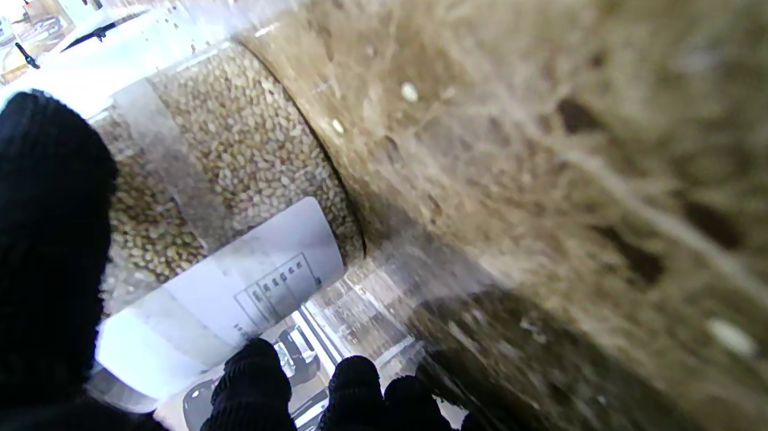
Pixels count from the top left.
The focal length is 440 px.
object length the white label at pixel x=181, y=331 (inches) ... 2.3
